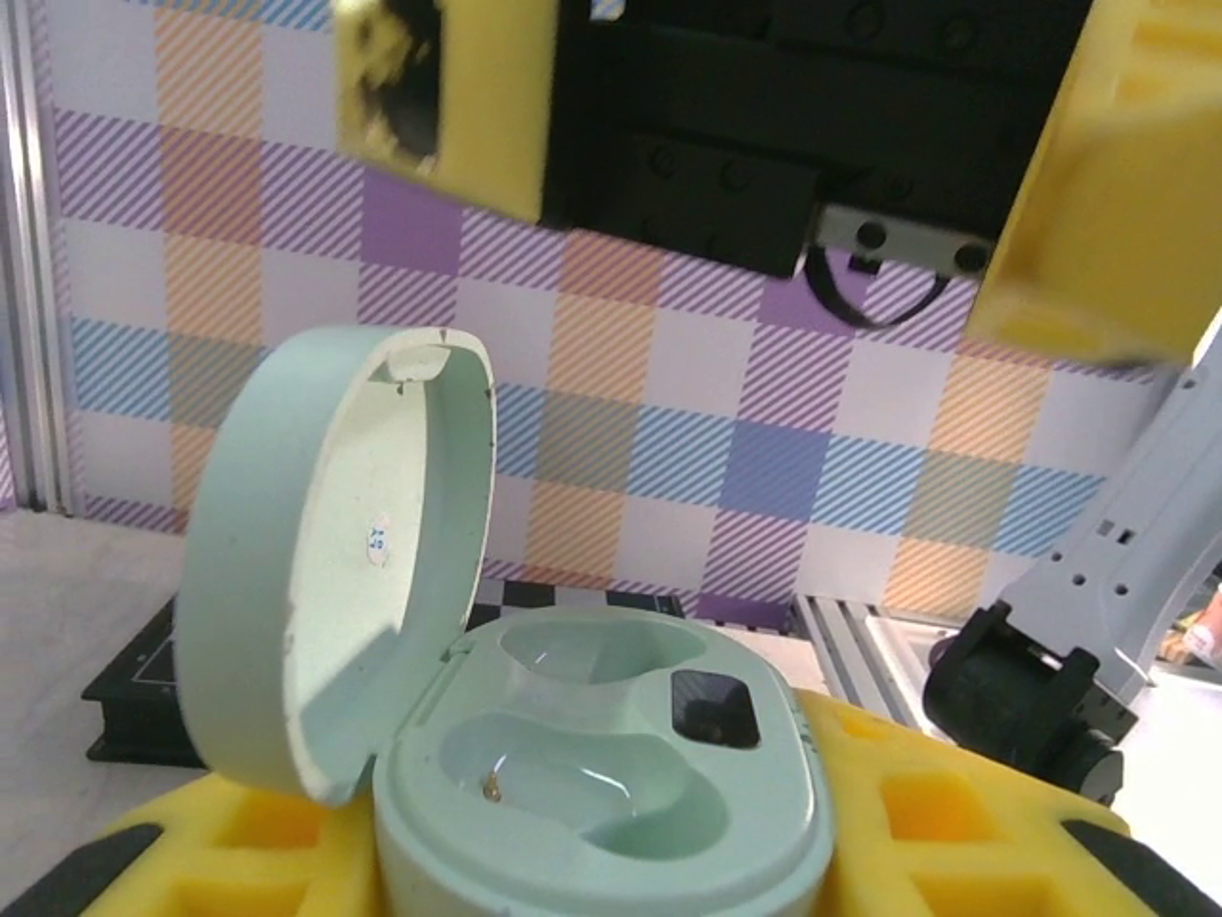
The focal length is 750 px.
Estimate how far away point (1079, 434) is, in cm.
66.9
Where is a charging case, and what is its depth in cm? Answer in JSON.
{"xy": [558, 759], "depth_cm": 6.8}
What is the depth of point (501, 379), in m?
0.681
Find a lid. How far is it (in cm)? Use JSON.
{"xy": [337, 530], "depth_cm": 7.7}
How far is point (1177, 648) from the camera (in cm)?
71.1
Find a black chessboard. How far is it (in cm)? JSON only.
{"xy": [134, 688], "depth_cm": 40.8}
